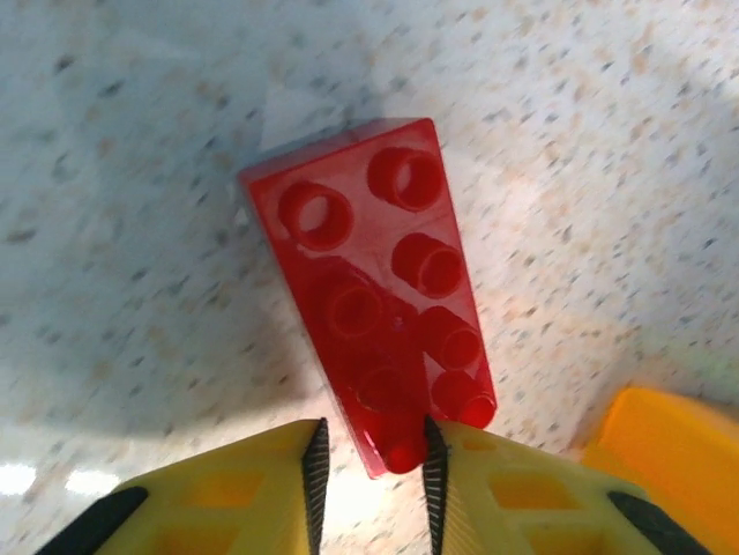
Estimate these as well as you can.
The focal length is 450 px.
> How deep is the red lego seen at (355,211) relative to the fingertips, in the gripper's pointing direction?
about 0.005 m
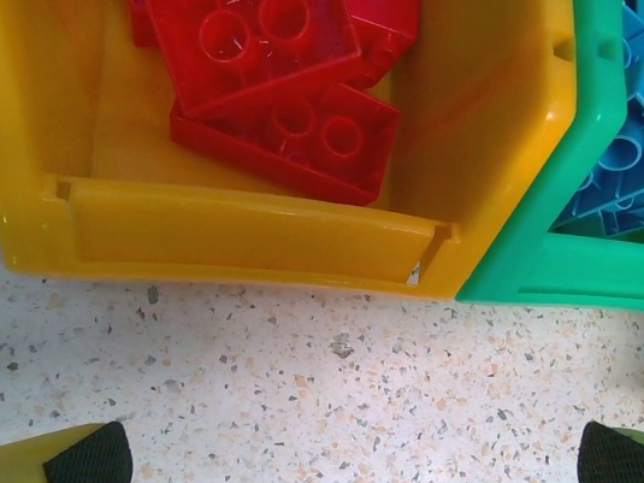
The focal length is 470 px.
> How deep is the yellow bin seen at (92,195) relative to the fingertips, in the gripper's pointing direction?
about 0.026 m
